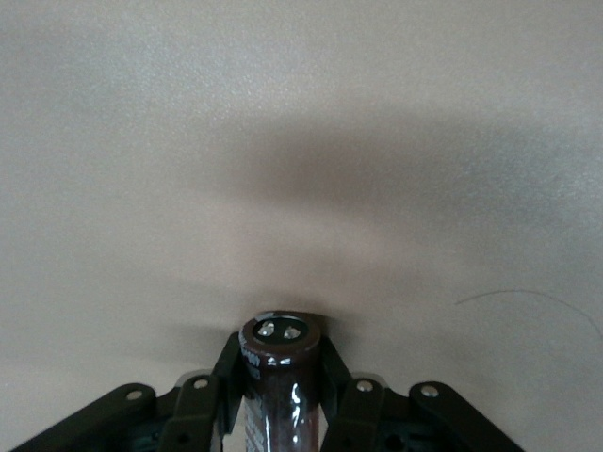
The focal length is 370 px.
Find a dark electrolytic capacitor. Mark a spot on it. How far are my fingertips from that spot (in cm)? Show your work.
Where the fingertips would meet: at (281, 368), depth ~ 16.4 cm
Dark electrolytic capacitor: at (279, 341), depth ~ 13.3 cm
Ahead = object depth - fingertip depth = 13.3 - 16.4 = -3.1 cm
Right of the fingertips ~ 0.1 cm
Down from the fingertips ~ -2.2 cm
Straight-line distance = sqrt(ahead**2 + right**2 + down**2) = sqrt((-3.1)**2 + 0.1**2 + (-2.2)**2) = 3.8 cm
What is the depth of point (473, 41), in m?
0.12
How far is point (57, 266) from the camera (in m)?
0.15
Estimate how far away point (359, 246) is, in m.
0.14
